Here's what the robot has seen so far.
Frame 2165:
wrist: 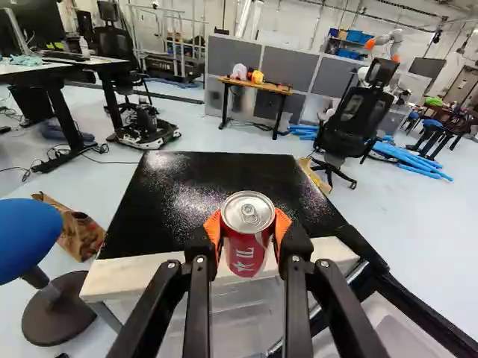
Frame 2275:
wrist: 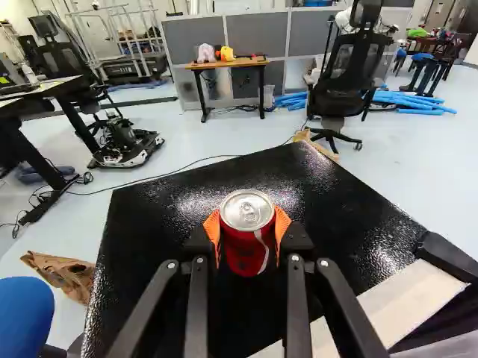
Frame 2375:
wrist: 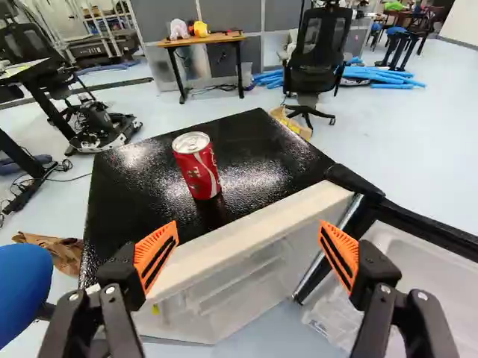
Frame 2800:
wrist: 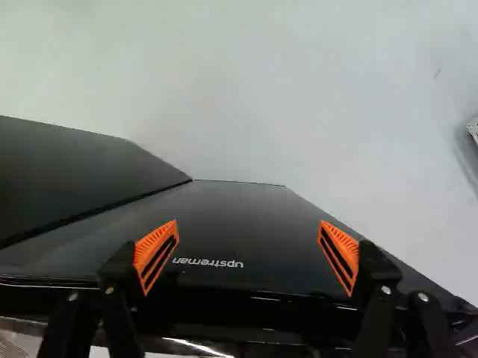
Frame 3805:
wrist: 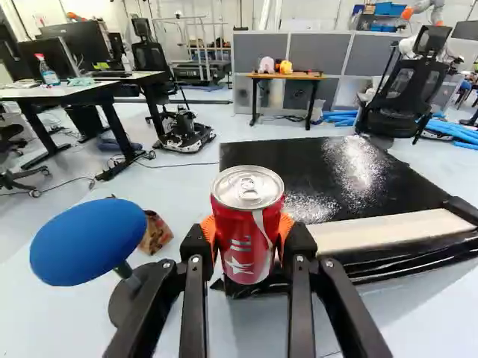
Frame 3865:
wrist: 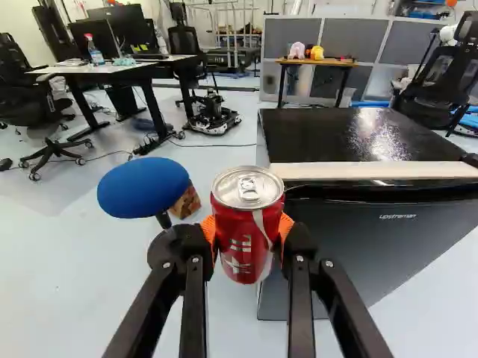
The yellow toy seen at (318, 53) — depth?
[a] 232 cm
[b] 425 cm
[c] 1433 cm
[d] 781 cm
a

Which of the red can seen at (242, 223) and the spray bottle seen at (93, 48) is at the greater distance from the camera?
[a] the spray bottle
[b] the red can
a

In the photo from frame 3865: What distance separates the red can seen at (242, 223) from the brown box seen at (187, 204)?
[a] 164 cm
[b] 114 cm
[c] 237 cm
b

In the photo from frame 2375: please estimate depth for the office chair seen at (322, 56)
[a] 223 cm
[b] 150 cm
b

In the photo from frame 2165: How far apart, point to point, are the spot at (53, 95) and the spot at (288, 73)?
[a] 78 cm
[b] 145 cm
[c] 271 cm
c

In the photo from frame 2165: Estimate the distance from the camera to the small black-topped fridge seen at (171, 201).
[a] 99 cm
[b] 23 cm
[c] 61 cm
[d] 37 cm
d

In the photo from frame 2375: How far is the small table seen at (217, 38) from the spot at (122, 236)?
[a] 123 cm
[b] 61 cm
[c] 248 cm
c

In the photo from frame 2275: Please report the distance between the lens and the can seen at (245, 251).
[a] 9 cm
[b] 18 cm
b

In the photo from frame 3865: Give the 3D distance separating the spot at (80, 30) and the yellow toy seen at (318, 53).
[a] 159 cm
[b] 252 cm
b

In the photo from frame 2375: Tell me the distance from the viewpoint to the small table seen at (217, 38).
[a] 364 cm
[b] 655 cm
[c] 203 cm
c

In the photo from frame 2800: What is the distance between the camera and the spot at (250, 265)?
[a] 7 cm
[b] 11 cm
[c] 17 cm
c

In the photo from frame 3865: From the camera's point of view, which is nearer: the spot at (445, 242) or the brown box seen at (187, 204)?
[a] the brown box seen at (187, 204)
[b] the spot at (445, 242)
b

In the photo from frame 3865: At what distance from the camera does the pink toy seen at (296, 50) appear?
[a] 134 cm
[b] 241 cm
b

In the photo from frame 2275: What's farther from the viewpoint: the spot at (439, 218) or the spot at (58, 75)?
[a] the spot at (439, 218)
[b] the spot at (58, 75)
b

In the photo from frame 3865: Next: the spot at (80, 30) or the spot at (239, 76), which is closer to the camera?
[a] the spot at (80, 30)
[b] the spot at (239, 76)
a

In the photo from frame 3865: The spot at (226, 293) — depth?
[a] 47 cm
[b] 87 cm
b

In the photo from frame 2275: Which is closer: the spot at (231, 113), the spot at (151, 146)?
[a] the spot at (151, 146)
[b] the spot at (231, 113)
a

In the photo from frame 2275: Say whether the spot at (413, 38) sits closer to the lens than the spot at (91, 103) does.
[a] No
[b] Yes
a

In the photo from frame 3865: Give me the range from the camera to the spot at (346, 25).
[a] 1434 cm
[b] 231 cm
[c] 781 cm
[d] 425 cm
b

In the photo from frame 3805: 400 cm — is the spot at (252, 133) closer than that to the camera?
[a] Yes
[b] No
a

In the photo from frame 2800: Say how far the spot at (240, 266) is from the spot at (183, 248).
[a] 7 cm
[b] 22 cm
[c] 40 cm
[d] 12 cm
a

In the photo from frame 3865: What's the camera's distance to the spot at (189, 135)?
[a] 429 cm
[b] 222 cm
b

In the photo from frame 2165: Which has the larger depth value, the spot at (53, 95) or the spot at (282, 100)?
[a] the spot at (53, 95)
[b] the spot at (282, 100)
b

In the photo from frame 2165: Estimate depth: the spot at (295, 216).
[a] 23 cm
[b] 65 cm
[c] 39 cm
c

